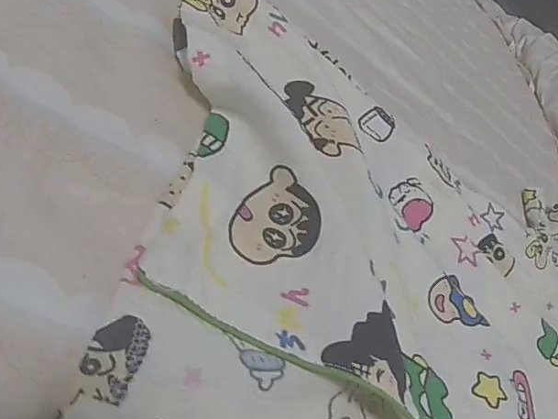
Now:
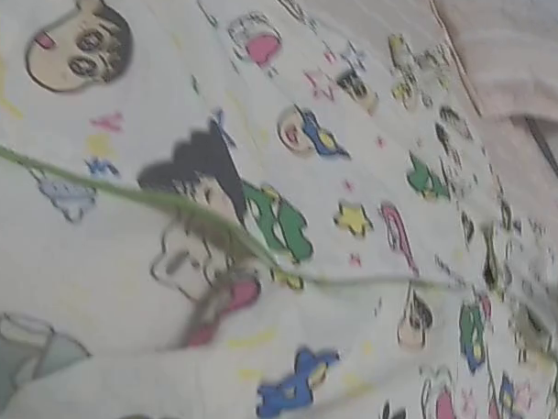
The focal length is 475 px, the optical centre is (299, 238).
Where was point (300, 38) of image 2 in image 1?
[448, 202]
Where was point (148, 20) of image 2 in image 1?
[335, 202]
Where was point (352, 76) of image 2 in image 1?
[492, 239]
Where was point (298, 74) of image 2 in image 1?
[446, 240]
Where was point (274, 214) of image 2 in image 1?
[421, 383]
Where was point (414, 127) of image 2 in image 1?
[544, 289]
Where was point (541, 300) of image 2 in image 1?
out of view
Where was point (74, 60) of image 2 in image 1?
[267, 231]
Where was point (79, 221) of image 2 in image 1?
[269, 389]
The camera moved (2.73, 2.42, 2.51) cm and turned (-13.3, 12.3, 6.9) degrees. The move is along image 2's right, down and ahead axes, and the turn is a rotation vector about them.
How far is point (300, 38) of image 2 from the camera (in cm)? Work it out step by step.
Match in image 1: (448, 202)
Lens distortion: too large to triangulate
Depth ≈ 30.5 cm
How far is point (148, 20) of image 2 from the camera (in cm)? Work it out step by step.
Match in image 1: (335, 202)
Lens distortion: too large to triangulate
Depth ≈ 17.7 cm
